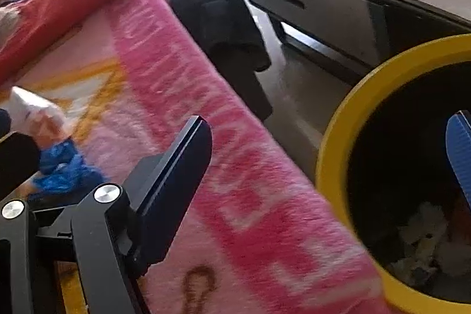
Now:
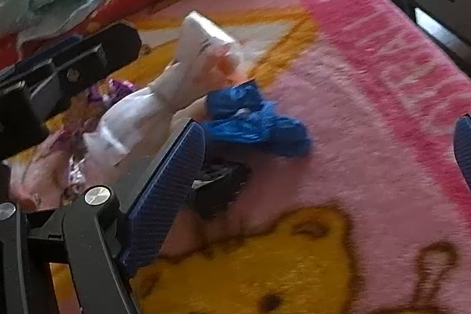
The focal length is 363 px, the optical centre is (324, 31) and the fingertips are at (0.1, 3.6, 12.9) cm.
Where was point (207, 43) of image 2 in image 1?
[28, 111]
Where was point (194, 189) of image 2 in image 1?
[33, 236]
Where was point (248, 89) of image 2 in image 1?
[65, 146]
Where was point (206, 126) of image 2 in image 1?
[36, 182]
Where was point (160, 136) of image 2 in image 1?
[16, 196]
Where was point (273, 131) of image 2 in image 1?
[80, 180]
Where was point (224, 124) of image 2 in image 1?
[48, 179]
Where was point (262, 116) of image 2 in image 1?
[70, 169]
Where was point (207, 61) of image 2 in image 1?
[32, 126]
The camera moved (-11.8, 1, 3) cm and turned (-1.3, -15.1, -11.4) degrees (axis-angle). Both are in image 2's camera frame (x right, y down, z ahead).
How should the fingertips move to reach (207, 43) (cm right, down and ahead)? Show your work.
Same point in image 1: (28, 111)
Lens distortion: too large to triangulate
Depth ≈ 28.5 cm
Right of the camera ≈ -9.5 cm
Down from the camera ≈ 1.0 cm
Offset = (right, down, depth) - fingertips = (-9.5, 1.0, 28.5) - (0.1, 3.6, 12.9) = (-9.6, -2.6, 15.6) cm
Would the fingertips close on that exact spot? no
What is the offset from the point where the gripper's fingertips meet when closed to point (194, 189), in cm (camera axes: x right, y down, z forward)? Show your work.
Same point in image 1: (33, 236)
Lens distortion: too large to triangulate
Depth ≈ 21.4 cm
Right of the camera ≈ -8.7 cm
Down from the camera ≈ 10.5 cm
Offset = (right, down, depth) - fingertips = (-8.7, 10.5, 21.4) - (0.1, 3.6, 12.9) = (-8.8, 6.9, 8.5) cm
Would the fingertips close on that exact spot? no
